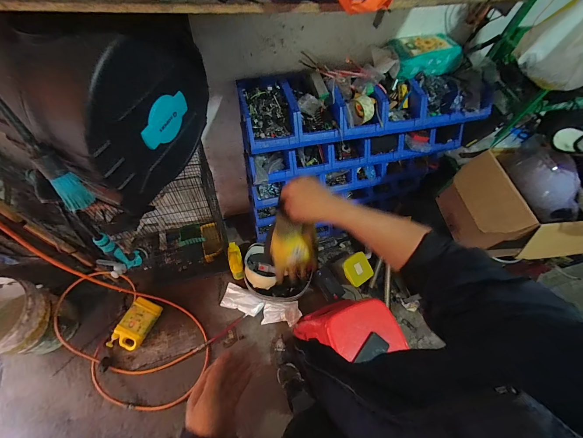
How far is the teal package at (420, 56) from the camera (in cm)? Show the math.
Edges: (398, 58), (462, 50)
Actual size ≈ 23.6 cm
Apparent size = √((462 - 398)² + (58 - 50)²) = 64 px
Focal length ≈ 260 px
Distance from the camera = focal length · actual size / apparent size = 260 · 23.6 / 64 = 95.9 cm
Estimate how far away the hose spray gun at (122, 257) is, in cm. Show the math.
Edges: (91, 240), (143, 262)
Actual size ≈ 16.9 cm
Apparent size = √((143 - 91)² + (262 - 240)²) = 56 px
Distance from the camera = focal length · actual size / apparent size = 260 · 16.9 / 56 = 78.5 cm
